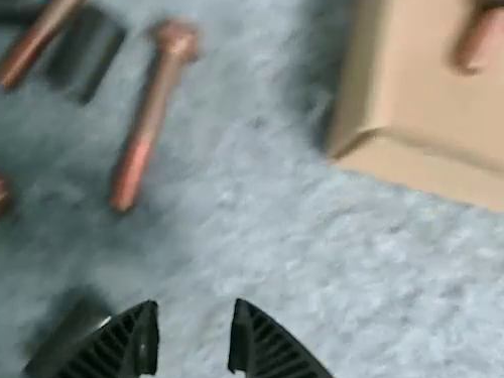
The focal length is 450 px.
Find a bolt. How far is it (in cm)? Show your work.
Location: (150, 113)
Edge pixels: (130, 207), (180, 20)
Span in pixels = sqrt((180 - 130)^2 + (207 - 20)^2) = 194 px
Physical span: about 7.1 cm
Distance = focal length * physical span / span in pixels = 450 * 7.1 / 194 = 16.5 cm
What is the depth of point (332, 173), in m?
0.18
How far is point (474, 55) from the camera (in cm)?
17.7
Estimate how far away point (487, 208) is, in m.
0.18
